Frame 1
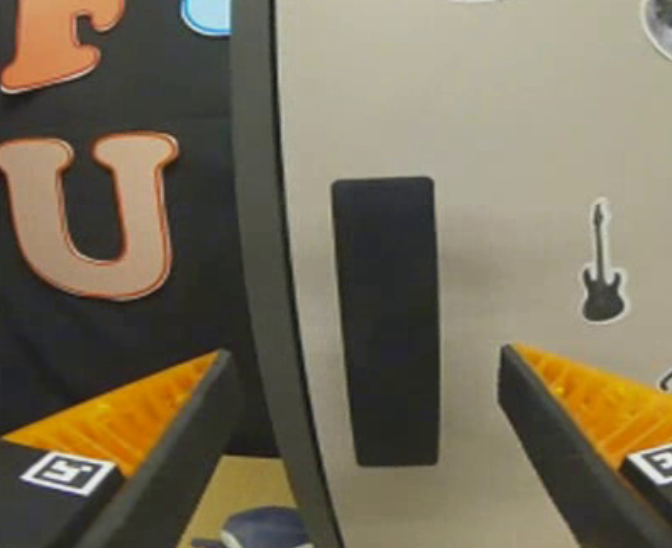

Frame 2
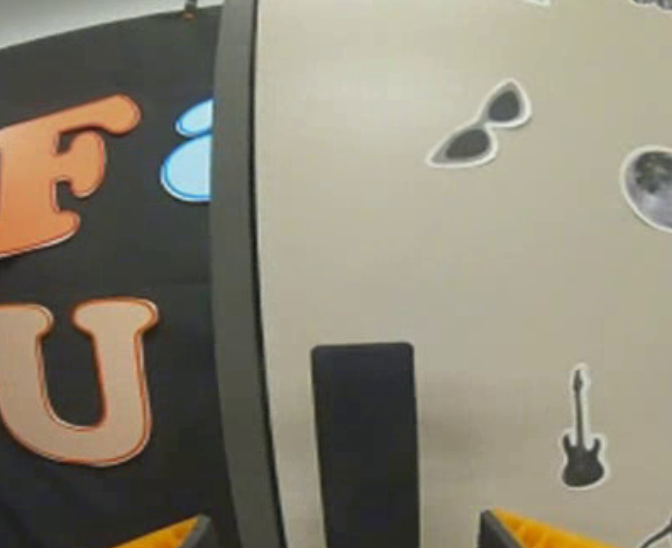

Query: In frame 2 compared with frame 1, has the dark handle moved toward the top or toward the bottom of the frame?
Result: Toward the bottom.
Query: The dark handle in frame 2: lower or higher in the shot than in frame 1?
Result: Lower.
